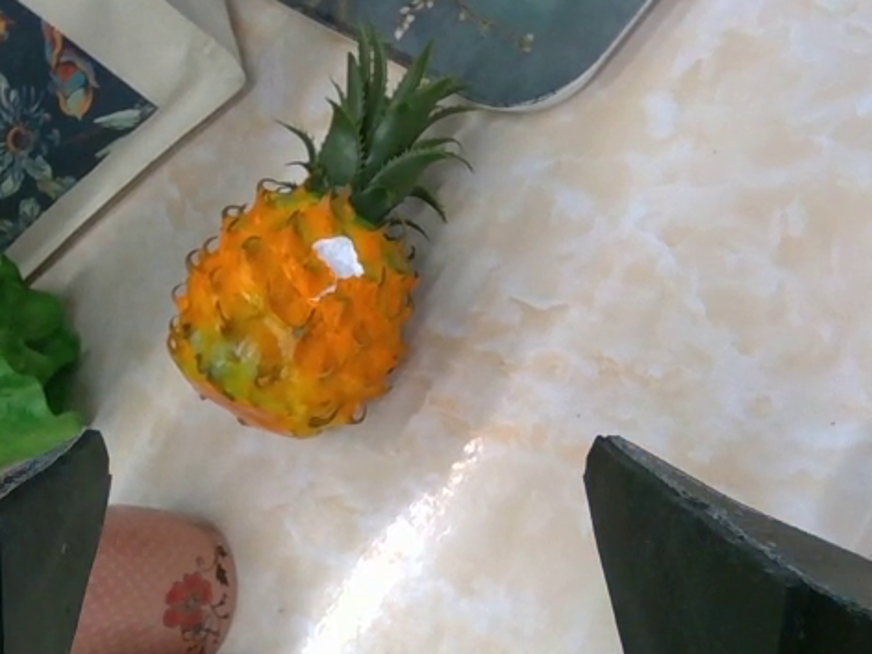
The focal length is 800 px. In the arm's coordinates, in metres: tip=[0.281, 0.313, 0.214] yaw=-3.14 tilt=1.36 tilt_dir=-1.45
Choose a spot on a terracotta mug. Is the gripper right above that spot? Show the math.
Terracotta mug: pixel (163, 575)
Where the gripper would land: (601, 601)
Gap right in the picture: about -0.179 m
Gap up in the picture: about 0.017 m
Picture right, in the arm's axes = (cos(yaw), sin(yaw)) = (cos(-3.14), sin(-3.14)) = (-1.000, -0.002)
Picture up, in the arm's axes = (-sin(yaw), cos(yaw)) = (0.002, -1.000)
Move = gap right * picture right + gap up * picture up = -0.179 * (-1.000, -0.002) + 0.017 * (0.002, -1.000) = (0.179, -0.017) m
Goal = tip + move = (0.281, 0.313) + (0.179, -0.017) = (0.460, 0.296) m
Distance to move = sqrt(0.179^2 + (-0.017)^2) = 0.180 m
Lined up (within 0.02 m)? 0.180 >= 0.02, so no
